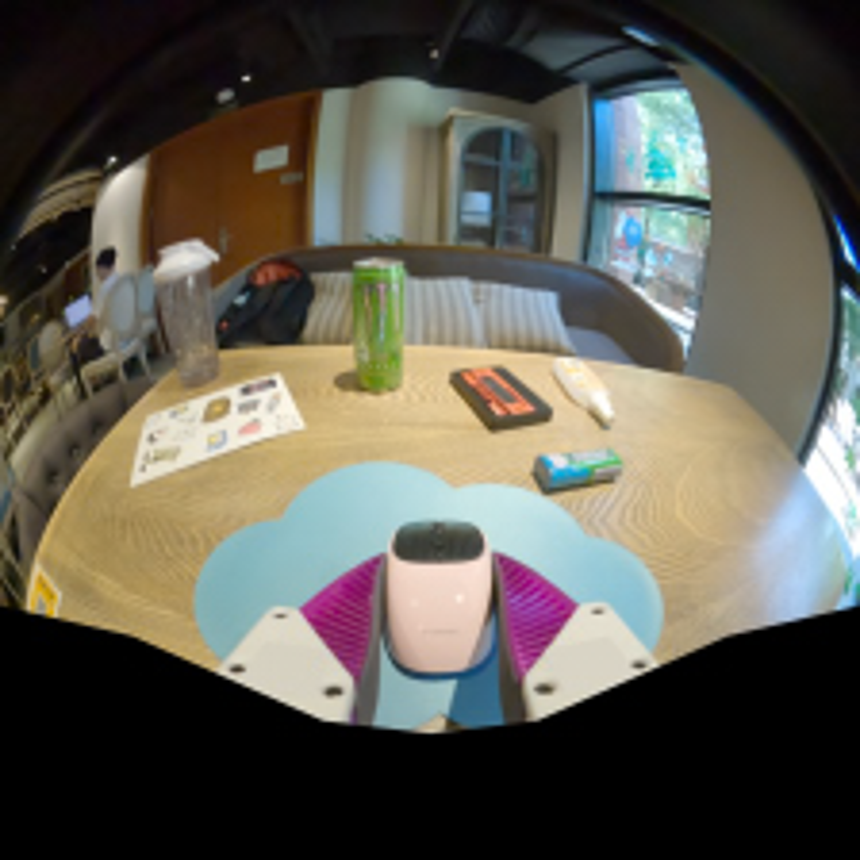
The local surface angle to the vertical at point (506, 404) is 90°.
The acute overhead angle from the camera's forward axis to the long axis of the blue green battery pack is 80°.
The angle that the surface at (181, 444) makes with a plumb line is 89°.
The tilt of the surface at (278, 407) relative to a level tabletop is 0°.
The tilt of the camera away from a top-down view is 55°.
